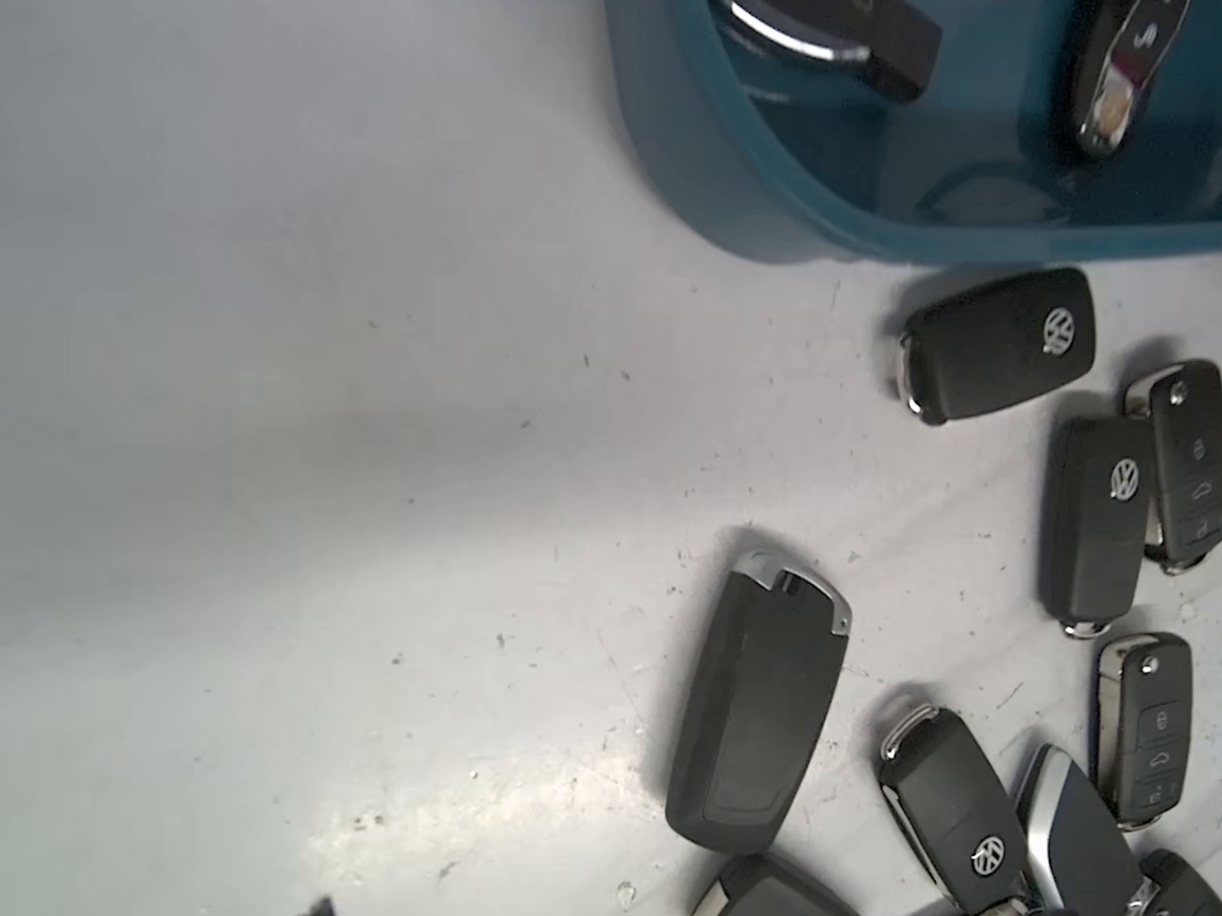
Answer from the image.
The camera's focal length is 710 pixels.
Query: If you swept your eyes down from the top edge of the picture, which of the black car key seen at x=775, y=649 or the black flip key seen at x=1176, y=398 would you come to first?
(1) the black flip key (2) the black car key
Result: (1) the black flip key
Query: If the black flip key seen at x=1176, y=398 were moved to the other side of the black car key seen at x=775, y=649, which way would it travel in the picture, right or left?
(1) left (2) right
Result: (1) left
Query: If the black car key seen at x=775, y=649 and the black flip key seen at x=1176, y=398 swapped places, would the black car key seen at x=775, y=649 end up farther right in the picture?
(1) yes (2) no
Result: (1) yes
